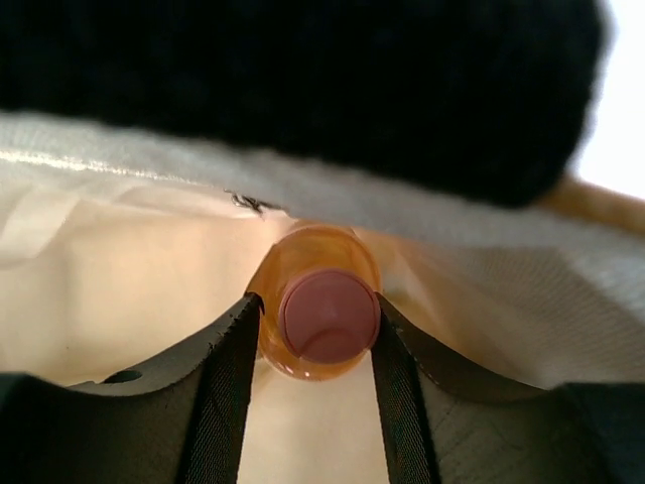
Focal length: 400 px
The pink cap near (320, 315) sits 1.3 inches from the gripper's fingertips.
